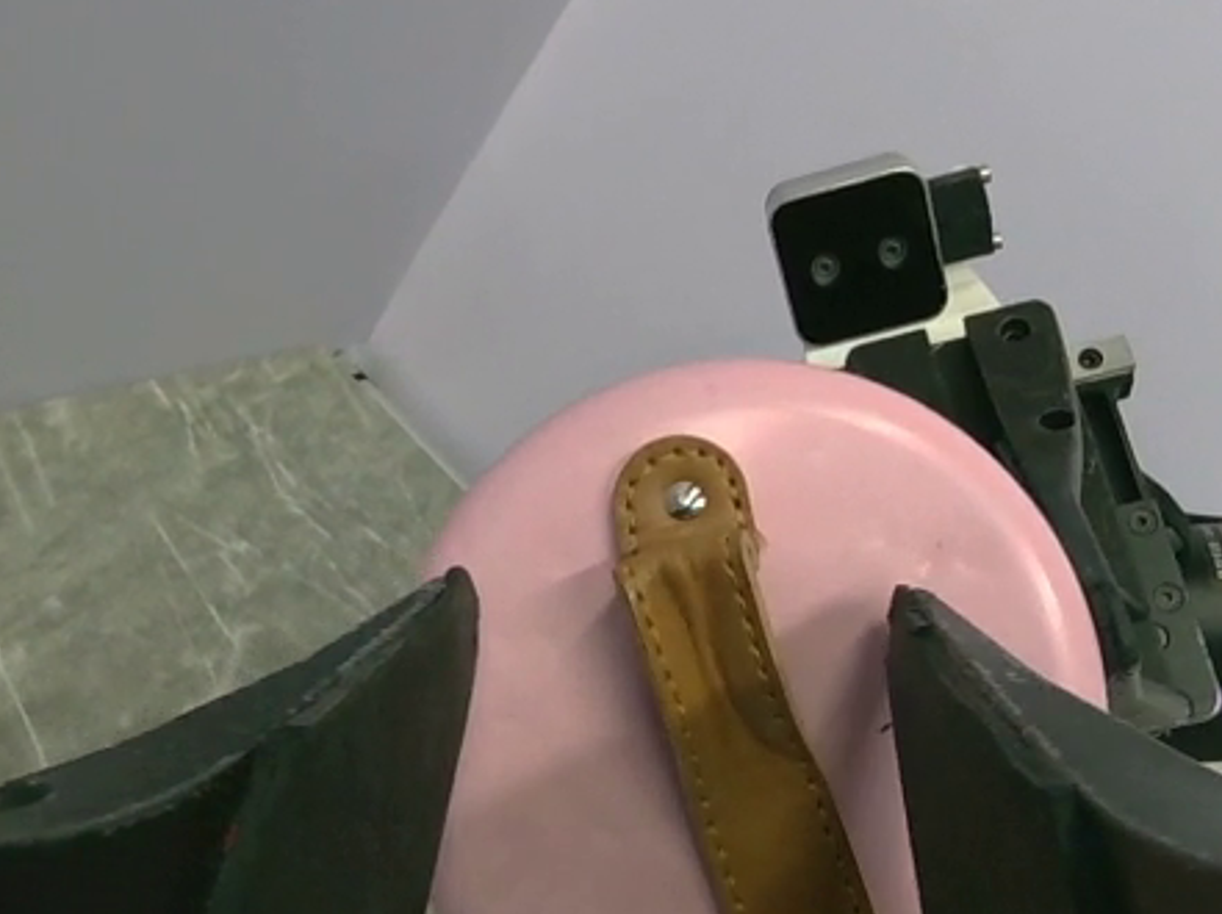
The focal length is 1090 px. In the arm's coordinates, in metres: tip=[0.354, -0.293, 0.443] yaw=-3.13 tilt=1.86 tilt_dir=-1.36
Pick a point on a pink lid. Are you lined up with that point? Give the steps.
Pink lid: pixel (574, 898)
Spot straight below the gripper: (679, 606)
Gap right in the image ≈ 0.008 m (measured parallel to the ground, though from here the point appears left of the landing spot)
Gap up in the image ≈ -0.022 m
Image right, in the arm's axes = (cos(yaw), sin(yaw)) = (cos(-3.13), sin(-3.13)) = (-1.000, -0.012)
Image up, in the arm's axes = (-sin(yaw), cos(yaw)) = (0.012, -1.000)
Move = gap right × image right + gap up × image up = 0.008 × (-1.000, -0.012) + (-0.022) × (0.012, -1.000) = (-0.008, 0.022) m
Goal = tip + move = (0.354, -0.293) + (-0.008, 0.022) = (0.346, -0.271) m
Distance to move = √((-0.008)² + 0.022²) = 0.023 m
Lined up (within 0.02 m)? 0.023 ≥ 0.02, so no
